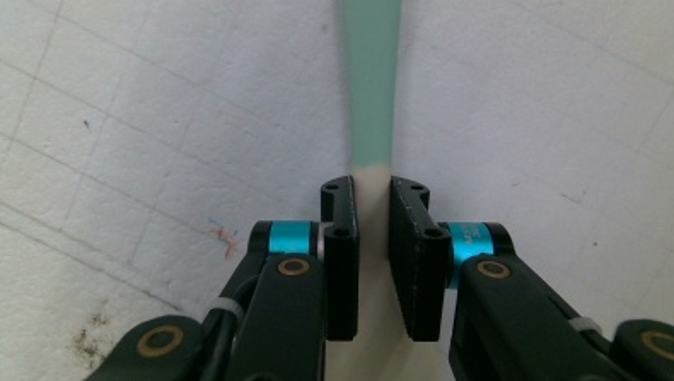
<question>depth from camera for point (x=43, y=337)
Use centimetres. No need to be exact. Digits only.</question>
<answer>12</answer>
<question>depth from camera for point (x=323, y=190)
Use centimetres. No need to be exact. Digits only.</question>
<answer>9</answer>
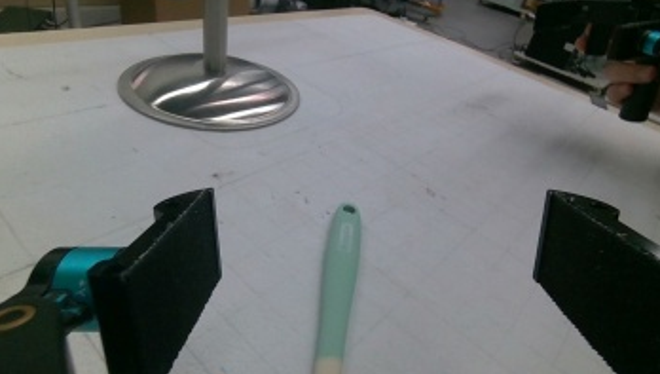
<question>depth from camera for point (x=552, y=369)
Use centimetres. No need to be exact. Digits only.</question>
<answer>19</answer>
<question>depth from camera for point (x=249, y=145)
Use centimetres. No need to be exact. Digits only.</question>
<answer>30</answer>
